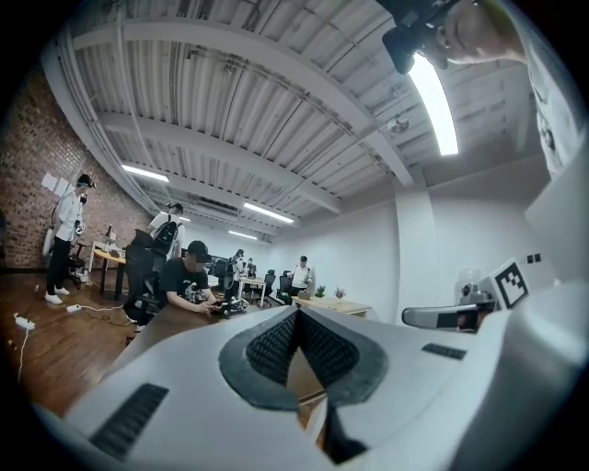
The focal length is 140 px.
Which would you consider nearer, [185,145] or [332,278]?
[185,145]

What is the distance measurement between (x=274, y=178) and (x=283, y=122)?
0.933 metres

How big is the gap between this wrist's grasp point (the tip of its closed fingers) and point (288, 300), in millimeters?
3562

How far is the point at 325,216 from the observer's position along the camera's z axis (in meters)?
3.571

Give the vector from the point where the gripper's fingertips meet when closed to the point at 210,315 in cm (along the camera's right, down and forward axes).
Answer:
(-62.9, 51.8, 71.7)

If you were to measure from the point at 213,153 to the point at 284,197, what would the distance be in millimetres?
1844

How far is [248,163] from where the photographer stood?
6.777 feet

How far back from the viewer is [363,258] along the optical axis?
7.987 feet

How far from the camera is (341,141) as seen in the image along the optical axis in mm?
1703

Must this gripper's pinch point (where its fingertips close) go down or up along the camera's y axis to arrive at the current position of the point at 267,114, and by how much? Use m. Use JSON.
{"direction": "up", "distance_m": 1.658}

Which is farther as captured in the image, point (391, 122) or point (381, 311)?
point (381, 311)

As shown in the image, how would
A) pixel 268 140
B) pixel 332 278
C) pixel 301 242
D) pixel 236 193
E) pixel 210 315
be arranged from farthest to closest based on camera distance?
pixel 301 242 > pixel 236 193 > pixel 332 278 > pixel 268 140 > pixel 210 315

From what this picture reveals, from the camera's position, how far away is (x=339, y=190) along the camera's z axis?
286.1cm

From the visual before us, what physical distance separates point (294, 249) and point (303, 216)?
1.113 metres

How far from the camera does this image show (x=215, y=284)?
6.967 ft

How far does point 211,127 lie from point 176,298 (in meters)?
2.335

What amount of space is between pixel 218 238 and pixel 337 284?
4.384 m

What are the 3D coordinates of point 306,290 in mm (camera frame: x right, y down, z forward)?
(236, 1355, 3322)

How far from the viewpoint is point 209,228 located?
467.1 cm

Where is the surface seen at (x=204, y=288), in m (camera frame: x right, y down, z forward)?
(-0.852, 0.487, 1.108)

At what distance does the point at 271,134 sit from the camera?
1.779 metres

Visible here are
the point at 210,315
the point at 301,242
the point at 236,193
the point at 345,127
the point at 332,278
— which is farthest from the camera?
the point at 301,242

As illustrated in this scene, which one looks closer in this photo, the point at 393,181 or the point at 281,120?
the point at 281,120

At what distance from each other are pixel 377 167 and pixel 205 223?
5.503 metres

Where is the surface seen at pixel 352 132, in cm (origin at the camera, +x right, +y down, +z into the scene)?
(75.1, -137.8, 152.4)

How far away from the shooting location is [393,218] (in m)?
2.094

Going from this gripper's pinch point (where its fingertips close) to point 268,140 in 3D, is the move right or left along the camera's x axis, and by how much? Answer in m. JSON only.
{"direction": "left", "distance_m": 0.445}
